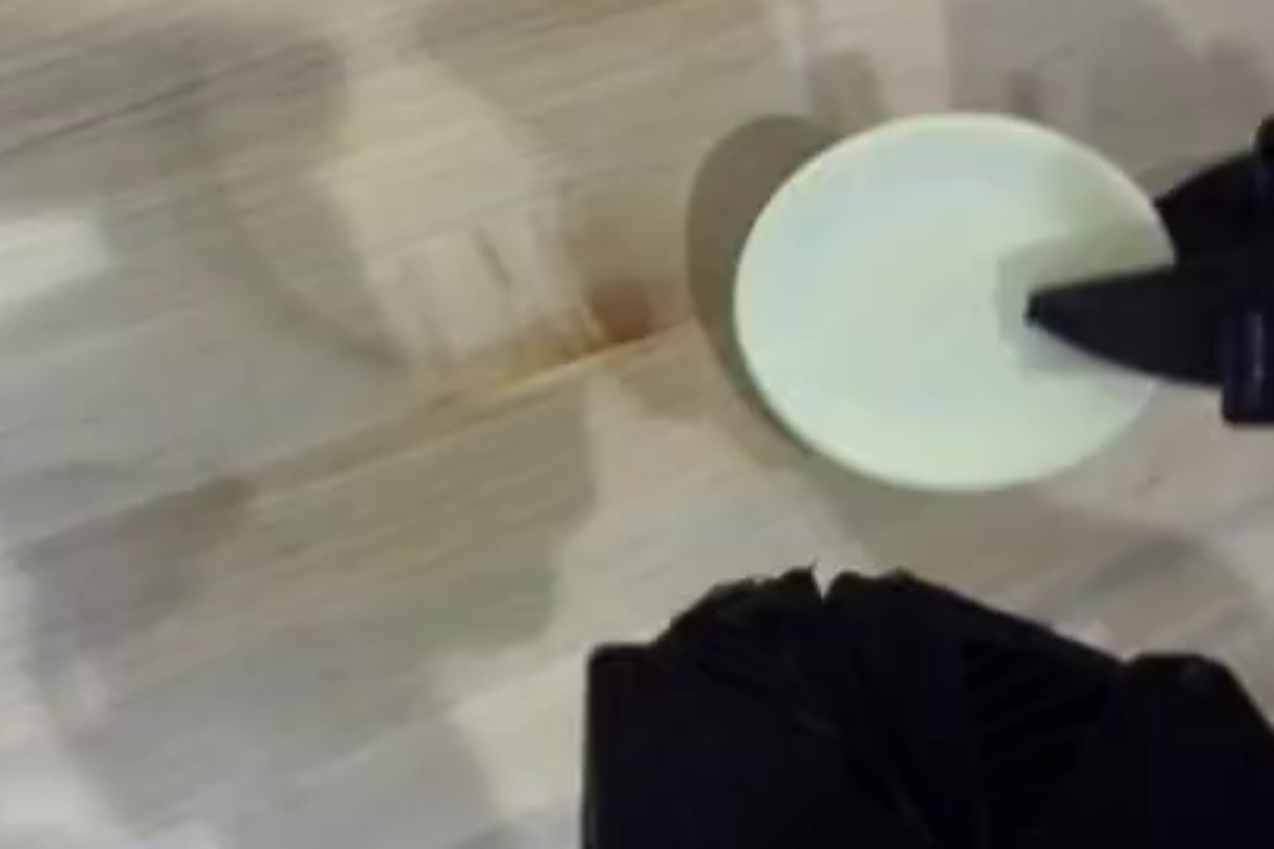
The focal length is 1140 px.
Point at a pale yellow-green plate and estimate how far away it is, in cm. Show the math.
Position in the image: (957, 209)
Edges: (954, 117), (954, 488)
Size in pixels = 488 - 117 = 371 px
Real size ≈ 9.5 cm
Depth = focal length × real size / size in pixels = 1140 × 9.5 / 371 = 29.2 cm
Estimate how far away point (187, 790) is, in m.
0.33
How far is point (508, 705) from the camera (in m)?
0.36
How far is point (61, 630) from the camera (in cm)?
30.6
